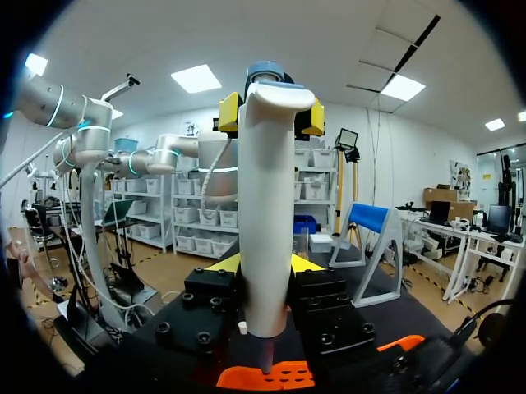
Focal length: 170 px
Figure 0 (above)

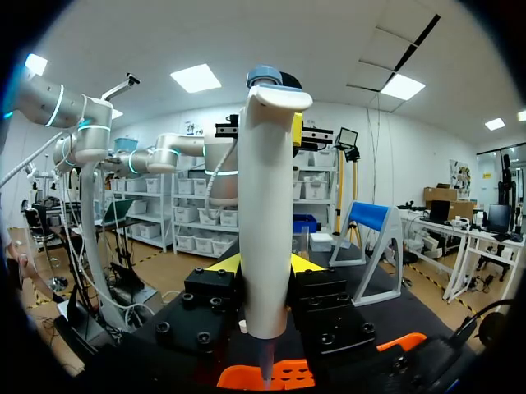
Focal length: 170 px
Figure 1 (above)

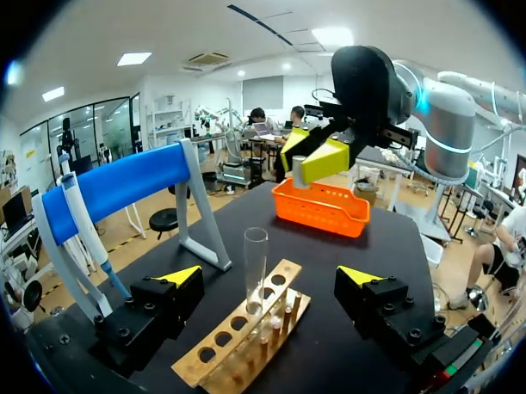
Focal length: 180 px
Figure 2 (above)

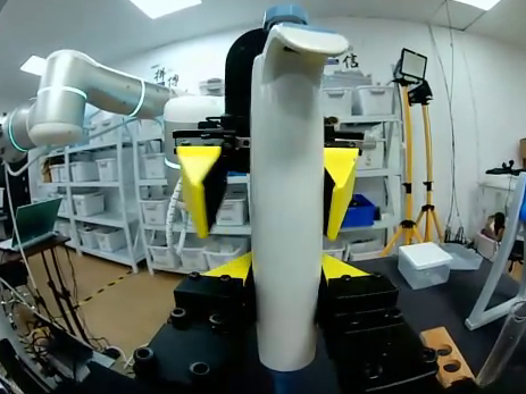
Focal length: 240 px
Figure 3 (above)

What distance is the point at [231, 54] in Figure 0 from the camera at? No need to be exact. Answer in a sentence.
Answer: Its depth is about 1.5m.
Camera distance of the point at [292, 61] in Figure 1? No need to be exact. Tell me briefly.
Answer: 1.7m.
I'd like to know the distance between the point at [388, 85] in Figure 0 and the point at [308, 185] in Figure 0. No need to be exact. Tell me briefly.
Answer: Looks like 1.9m.
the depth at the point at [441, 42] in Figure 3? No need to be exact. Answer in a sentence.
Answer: The depth is 1.7m.
